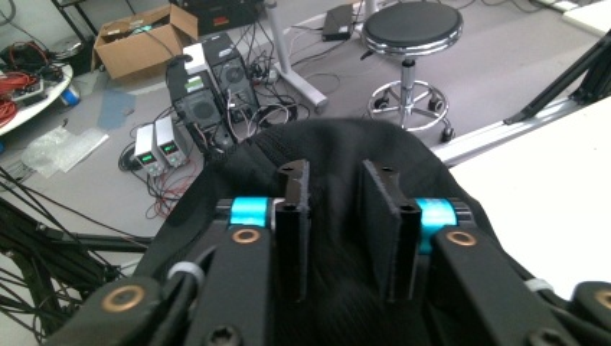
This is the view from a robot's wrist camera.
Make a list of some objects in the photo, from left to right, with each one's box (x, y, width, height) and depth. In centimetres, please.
- red cable: [0, 99, 17, 29]; 176.3 cm
- clear plastic bag: [22, 127, 86, 50]; 170.9 cm
- blue tape roll: [61, 85, 18, 22]; 199.3 cm
- cardboard box: [92, 4, 105, 75]; 190.2 cm
- white power supply: [134, 124, 33, 53]; 134.4 cm
- red cable: [154, 160, 43, 58]; 132.8 cm
- white power supply: [156, 117, 31, 50]; 137.1 cm
- black computer tower: [167, 61, 69, 93]; 123.4 cm
- black computer tower: [202, 33, 57, 90]; 141.6 cm
- blue tape roll: [229, 198, 39, 28]; 9.9 cm
- black flat box: [321, 4, 32, 38]; 210.2 cm
- black round stool: [363, 1, 100, 142]; 98.9 cm
- black fabric: [363, 1, 100, 47]; 101.0 cm

